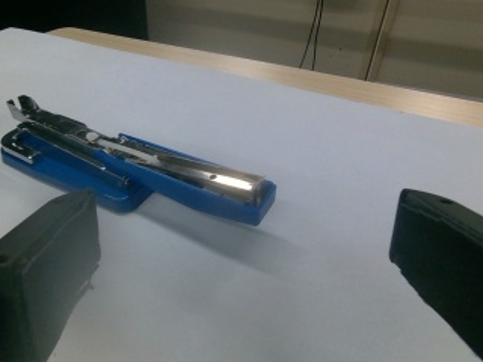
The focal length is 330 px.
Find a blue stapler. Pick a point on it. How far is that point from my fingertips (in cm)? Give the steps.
Where the fingertips would meet: pixel (239, 199), depth ~ 11.2 cm
Blue stapler: pixel (121, 166), depth ~ 19.9 cm
Ahead = object depth - fingertip depth = 19.9 - 11.2 = 8.7 cm
Right of the fingertips ~ -6.5 cm
Down from the fingertips ~ -1.5 cm
Straight-line distance = sqrt(ahead**2 + right**2 + down**2) = sqrt(8.7**2 + (-6.5)**2 + (-1.5)**2) = 11.0 cm
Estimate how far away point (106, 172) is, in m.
0.21
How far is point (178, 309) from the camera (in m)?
0.16
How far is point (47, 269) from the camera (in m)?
0.07
